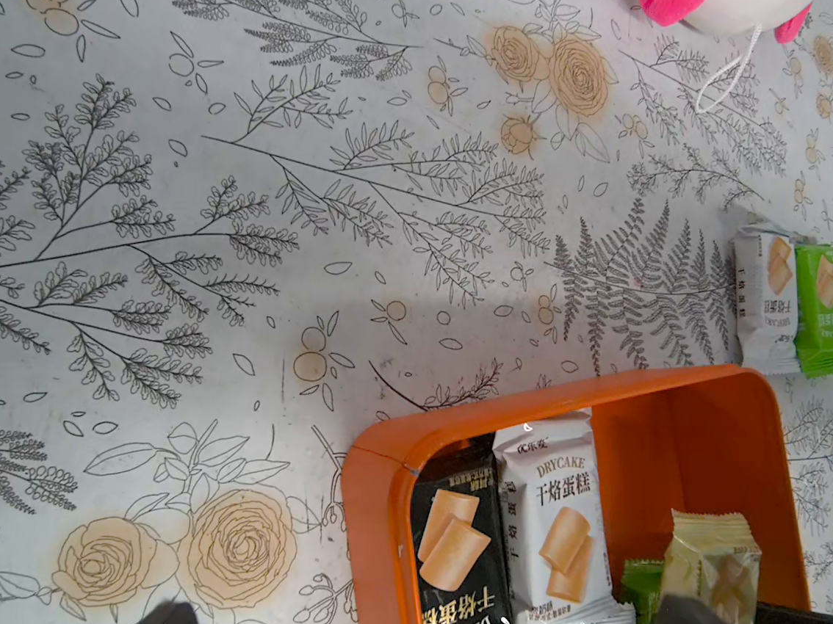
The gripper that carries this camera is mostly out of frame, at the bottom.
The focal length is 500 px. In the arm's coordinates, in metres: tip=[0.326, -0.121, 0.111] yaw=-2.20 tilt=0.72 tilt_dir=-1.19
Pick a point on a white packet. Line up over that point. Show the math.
White packet: pixel (549, 482)
Spot straight below the gripper: (304, 517)
Gap right in the picture ≈ 0.087 m
Gap up in the picture ≈ 0.011 m
Picture right, in the arm's axes = (cos(yaw), sin(yaw)) = (cos(-2.20), sin(-2.20)) = (-0.589, -0.808)
Picture up, in the arm's axes = (-sin(yaw), cos(yaw)) = (0.808, -0.589)
Move = gap right · picture right + gap up · picture up = 0.087 · (-0.589, -0.808) + 0.011 · (0.808, -0.589) = (-0.042, -0.077) m
Target = tip + move = (0.326, -0.121) + (-0.042, -0.077) = (0.284, -0.198) m
Distance to move = √((-0.042)² + (-0.077)²) = 0.088 m
Lined up before the move (within 0.02 m)? 0.088 ≥ 0.02, so no
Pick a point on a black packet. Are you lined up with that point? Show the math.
Black packet: pixel (466, 617)
Spot straight below the gripper: (304, 517)
Gap right in the picture ≈ 0.050 m
Gap up in the picture ≈ -0.030 m
Picture right, in the arm's axes = (cos(yaw), sin(yaw)) = (cos(-2.20), sin(-2.20)) = (-0.589, -0.808)
Picture up, in the arm's axes = (-sin(yaw), cos(yaw)) = (0.808, -0.589)
Move = gap right · picture right + gap up · picture up = 0.050 · (-0.589, -0.808) + (-0.030) · (0.808, -0.589) = (-0.054, -0.023) m
Target = tip + move = (0.326, -0.121) + (-0.054, -0.023) = (0.272, -0.144) m
Distance to move = √((-0.054)² + (-0.023)²) = 0.059 m
Lined up (within 0.02 m)? 0.059 ≥ 0.02, so no
